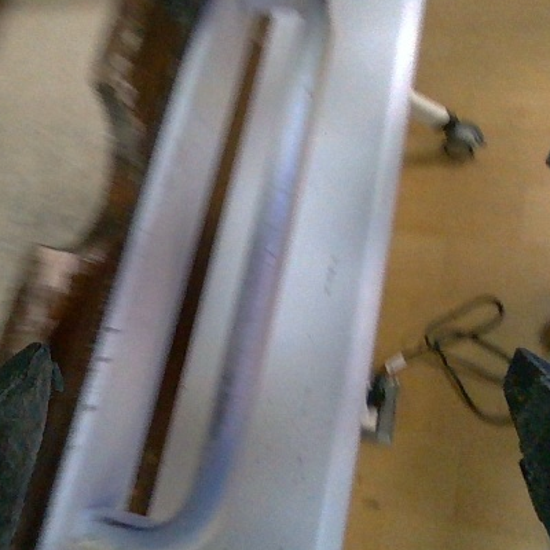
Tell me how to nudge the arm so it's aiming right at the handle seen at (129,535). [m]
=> 0.029 meters to the left and 0.046 meters down, roughly.
